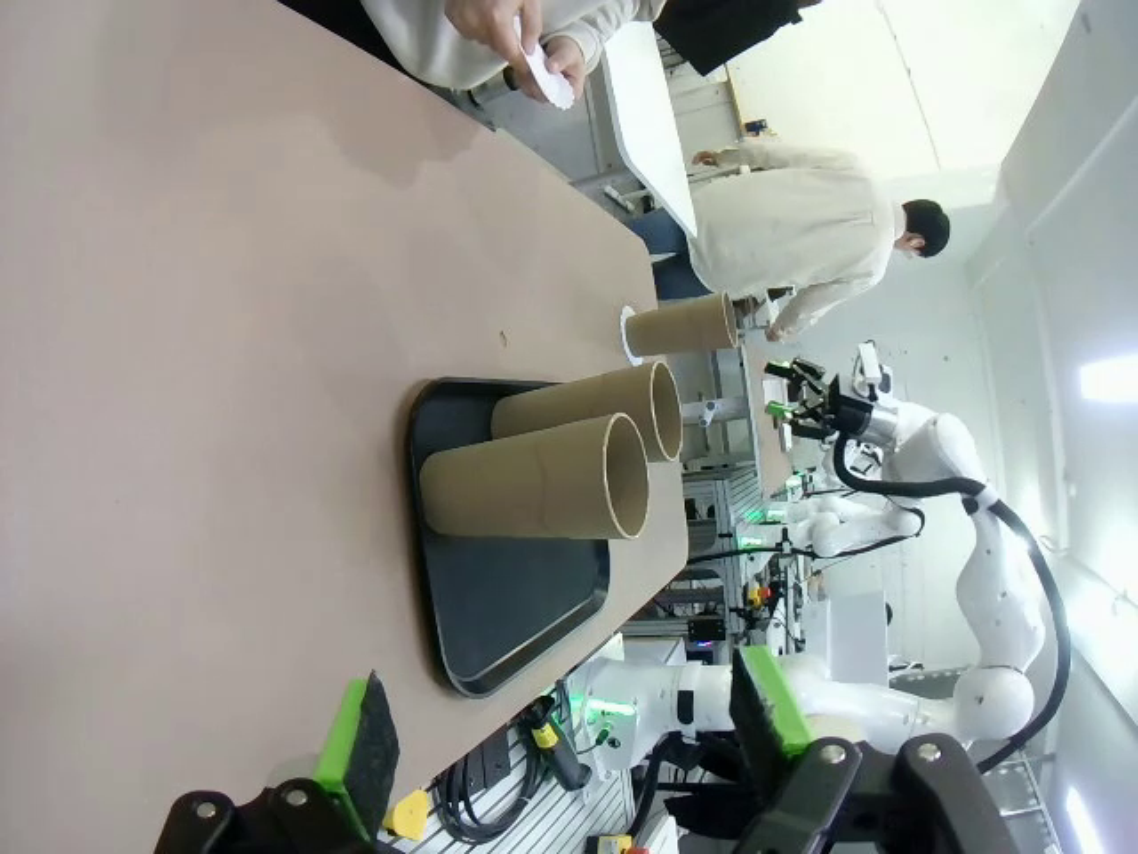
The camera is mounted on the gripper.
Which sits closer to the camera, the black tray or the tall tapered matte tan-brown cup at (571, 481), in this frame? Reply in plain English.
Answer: For the black tray versus the tall tapered matte tan-brown cup at (571, 481), closer to the camera is the tall tapered matte tan-brown cup.
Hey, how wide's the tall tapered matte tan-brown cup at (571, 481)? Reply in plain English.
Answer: From the image, the width of the tall tapered matte tan-brown cup at (571, 481) is estimated at 2.8 in.
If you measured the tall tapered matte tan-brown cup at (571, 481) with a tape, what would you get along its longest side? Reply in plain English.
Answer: The span of the tall tapered matte tan-brown cup at (571, 481) along its longest direction is 6.7 in.
